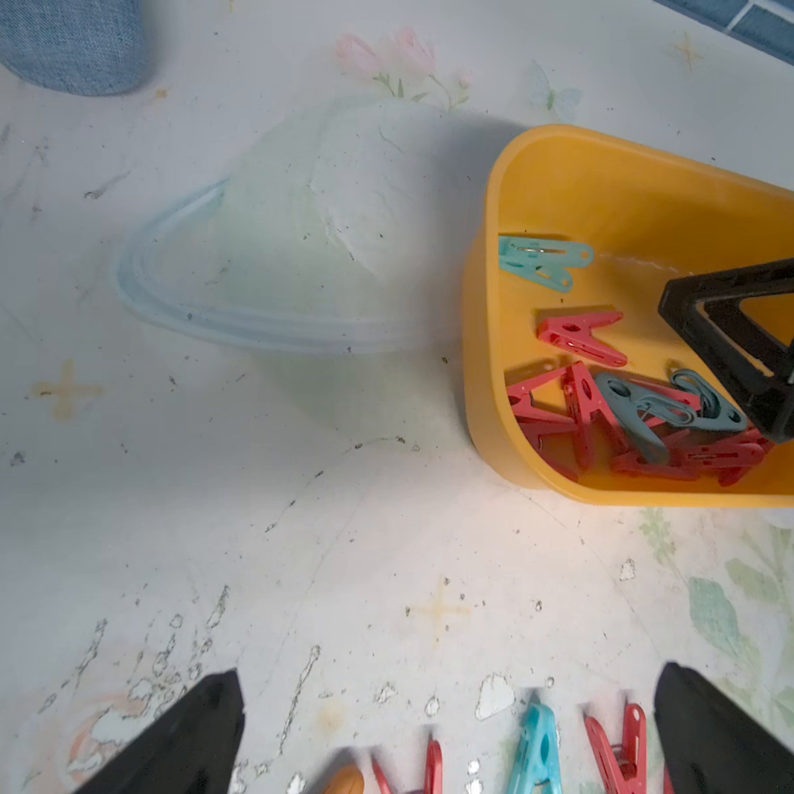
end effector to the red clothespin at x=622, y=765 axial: 7.0 cm
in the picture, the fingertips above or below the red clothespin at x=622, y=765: above
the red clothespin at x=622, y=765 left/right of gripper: right
